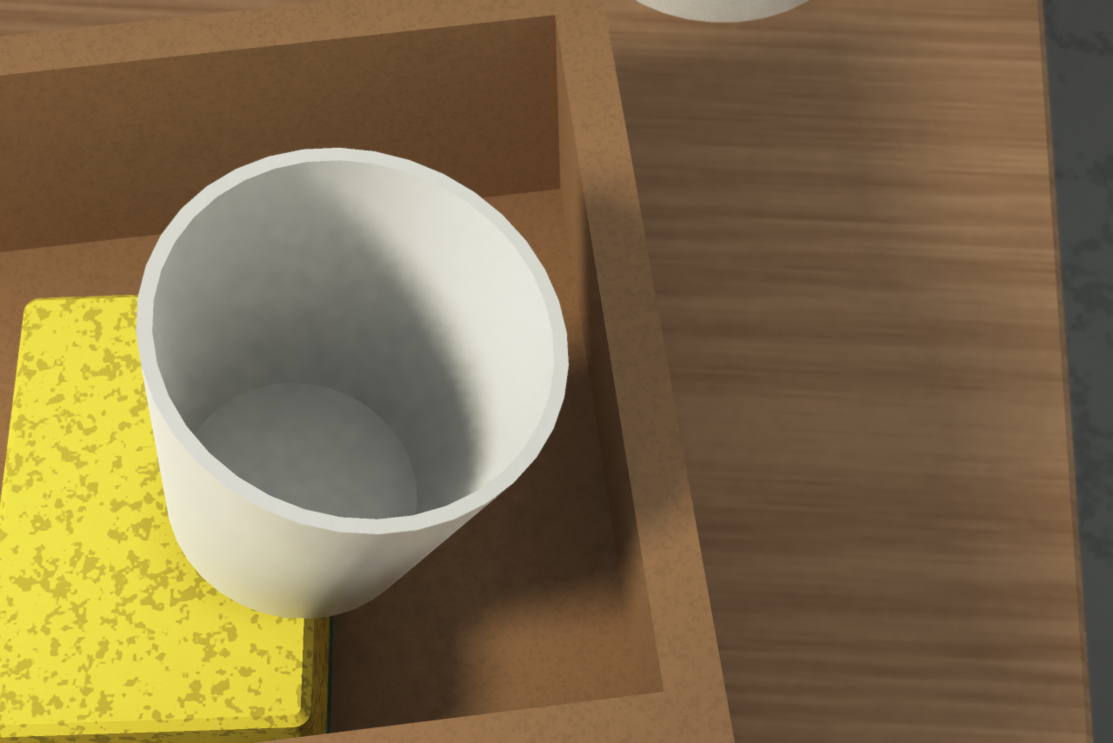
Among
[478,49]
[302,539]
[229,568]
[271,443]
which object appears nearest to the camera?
[302,539]

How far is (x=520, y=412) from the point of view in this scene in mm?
419

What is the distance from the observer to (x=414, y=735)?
404 millimetres

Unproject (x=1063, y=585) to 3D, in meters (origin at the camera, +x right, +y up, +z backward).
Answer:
(0.124, -0.052, -0.499)

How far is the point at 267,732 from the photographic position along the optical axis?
44.6cm

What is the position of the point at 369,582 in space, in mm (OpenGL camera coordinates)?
(-39, -44, -428)

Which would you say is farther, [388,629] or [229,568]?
[388,629]

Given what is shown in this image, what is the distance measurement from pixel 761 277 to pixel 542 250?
0.193 ft

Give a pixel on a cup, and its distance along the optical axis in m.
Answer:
(340,372), 0.474 m

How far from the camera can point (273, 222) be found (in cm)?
42.7

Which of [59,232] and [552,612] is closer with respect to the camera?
[552,612]

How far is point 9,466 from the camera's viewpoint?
1.561 ft

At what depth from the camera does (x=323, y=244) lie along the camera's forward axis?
0.438 m

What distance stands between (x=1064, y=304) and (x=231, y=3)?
3.546 ft

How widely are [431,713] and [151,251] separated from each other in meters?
0.154

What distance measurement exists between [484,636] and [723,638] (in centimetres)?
5.7

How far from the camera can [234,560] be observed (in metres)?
0.422

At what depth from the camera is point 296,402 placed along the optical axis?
1.558 ft
